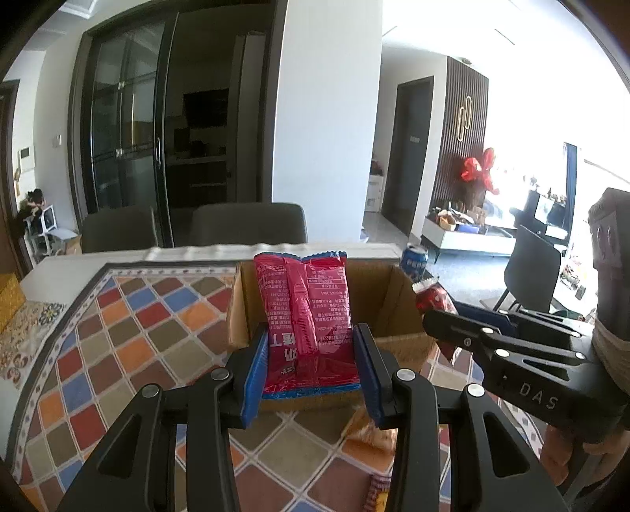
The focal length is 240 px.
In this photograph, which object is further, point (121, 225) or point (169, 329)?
point (121, 225)

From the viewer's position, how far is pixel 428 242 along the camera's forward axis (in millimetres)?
2430

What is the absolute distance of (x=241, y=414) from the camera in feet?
0.207

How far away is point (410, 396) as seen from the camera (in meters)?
0.066

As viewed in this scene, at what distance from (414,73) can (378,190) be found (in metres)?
1.891

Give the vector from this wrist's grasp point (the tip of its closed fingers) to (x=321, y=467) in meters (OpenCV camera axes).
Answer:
(0.012, 0.202, 0.085)

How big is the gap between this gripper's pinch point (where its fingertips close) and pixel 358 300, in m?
0.251

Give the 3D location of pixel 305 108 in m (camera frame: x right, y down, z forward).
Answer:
(-0.036, -0.884, 1.136)

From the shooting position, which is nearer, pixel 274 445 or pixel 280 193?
pixel 274 445

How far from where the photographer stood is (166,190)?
1.322m

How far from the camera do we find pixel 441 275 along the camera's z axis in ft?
6.832

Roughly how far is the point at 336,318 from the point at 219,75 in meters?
3.674

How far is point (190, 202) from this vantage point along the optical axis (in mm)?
3017

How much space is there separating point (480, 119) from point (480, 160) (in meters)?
0.506

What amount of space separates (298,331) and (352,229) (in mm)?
1518

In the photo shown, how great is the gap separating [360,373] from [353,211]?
149.7 centimetres

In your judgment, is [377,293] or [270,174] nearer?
[377,293]

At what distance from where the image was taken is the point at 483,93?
165.7 centimetres

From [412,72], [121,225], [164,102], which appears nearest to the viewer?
[121,225]

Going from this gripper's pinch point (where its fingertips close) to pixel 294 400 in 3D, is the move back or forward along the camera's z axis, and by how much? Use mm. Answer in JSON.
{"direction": "forward", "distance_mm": 129}

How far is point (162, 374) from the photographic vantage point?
30.0cm

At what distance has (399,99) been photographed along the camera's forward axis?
2654 mm

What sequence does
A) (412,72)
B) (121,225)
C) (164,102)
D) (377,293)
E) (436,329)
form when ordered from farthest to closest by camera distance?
1. (412,72)
2. (164,102)
3. (121,225)
4. (377,293)
5. (436,329)

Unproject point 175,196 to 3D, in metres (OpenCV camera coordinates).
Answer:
(-1.936, -1.010, 2.924)

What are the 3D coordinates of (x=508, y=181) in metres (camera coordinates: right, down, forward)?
(2.576, -1.133, 2.239)

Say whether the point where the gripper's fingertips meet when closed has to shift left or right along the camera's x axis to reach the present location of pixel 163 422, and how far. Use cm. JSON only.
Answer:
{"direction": "left", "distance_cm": 4.8}

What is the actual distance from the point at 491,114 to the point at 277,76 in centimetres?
251.0
